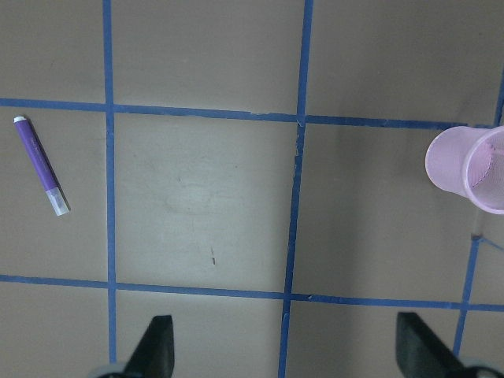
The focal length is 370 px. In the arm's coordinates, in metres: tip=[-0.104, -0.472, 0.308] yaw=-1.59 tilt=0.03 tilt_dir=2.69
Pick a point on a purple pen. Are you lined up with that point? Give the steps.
Purple pen: pixel (21, 124)
Where the gripper would land: (268, 199)
Error right in the picture ≈ -0.307 m
Error up in the picture ≈ 0.102 m
Picture right, in the arm's axes = (cos(yaw), sin(yaw)) = (cos(-1.59), sin(-1.59)) = (-0.019, -1.000)
Picture up, in the arm's axes = (-sin(yaw), cos(yaw)) = (1.000, -0.019)
Move = error right × picture right + error up × picture up = -0.307 × (-0.019, -1.000) + 0.102 × (1.000, -0.019) = (0.108, 0.305) m
New position = tip + move = (-0.104, -0.472) + (0.108, 0.305) = (0.004, -0.167) m
Length of the move = √(0.108² + 0.305²) = 0.324 m
Lined up (within 0.02 m)? 0.324 ≥ 0.02, so no
